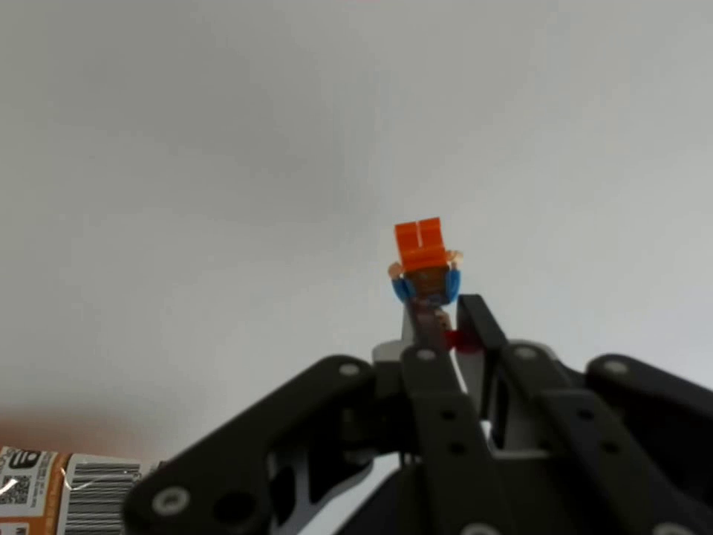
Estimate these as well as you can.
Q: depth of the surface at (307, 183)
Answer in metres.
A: 0.207 metres.
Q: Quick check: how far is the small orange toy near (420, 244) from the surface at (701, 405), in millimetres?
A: 86 millimetres.
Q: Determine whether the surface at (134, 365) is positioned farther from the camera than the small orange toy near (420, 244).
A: Yes.
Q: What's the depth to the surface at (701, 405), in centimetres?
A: 10.8 centimetres.
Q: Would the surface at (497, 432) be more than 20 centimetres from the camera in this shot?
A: No.
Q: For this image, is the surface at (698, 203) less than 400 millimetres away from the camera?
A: Yes.
